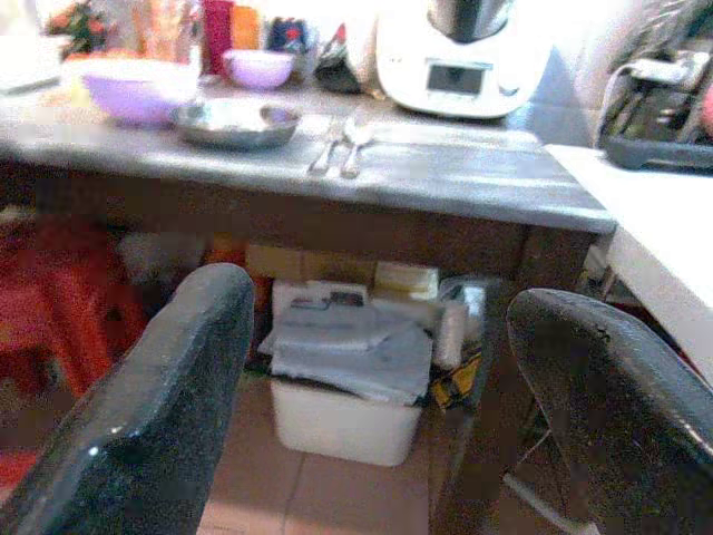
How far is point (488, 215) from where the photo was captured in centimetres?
42.9

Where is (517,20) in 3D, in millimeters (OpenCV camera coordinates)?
(272, -425, 780)

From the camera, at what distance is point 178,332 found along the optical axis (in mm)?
70

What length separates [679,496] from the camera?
57 mm

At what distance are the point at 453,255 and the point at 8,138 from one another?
1.624 feet

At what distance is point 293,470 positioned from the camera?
0.95m

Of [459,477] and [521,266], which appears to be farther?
[459,477]

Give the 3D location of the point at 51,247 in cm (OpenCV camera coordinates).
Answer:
(-56.6, -3.0, 81.5)

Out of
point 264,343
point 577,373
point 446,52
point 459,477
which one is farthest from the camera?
point 264,343

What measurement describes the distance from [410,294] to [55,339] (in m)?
0.70

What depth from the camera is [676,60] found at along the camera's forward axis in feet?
2.44

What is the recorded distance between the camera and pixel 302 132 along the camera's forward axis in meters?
0.61

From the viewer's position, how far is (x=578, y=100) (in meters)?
1.02

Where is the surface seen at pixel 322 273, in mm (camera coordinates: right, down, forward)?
(-90, 21, 1042)

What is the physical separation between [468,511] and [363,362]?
1.043ft

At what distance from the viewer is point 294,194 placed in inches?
17.77

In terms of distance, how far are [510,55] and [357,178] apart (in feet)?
1.58

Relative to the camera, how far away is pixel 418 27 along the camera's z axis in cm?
79.4

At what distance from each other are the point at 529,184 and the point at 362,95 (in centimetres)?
56.5

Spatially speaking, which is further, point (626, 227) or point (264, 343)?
point (264, 343)

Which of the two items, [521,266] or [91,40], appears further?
[91,40]

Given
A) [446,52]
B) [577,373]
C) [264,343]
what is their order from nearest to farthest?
1. [577,373]
2. [446,52]
3. [264,343]

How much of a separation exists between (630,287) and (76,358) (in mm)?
850
